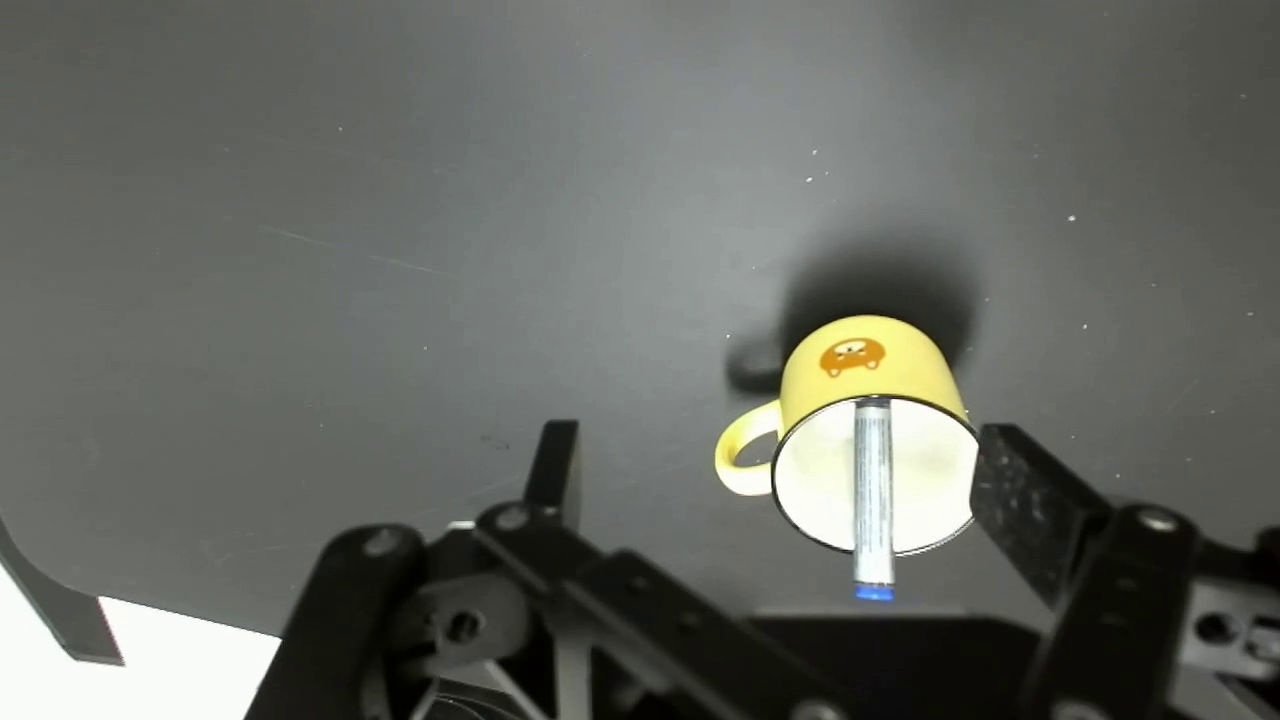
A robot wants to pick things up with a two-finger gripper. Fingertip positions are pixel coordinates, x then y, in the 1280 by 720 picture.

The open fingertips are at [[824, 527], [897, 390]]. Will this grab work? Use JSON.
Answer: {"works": false, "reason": "slips"}

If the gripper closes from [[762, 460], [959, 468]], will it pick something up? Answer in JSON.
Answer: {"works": true}

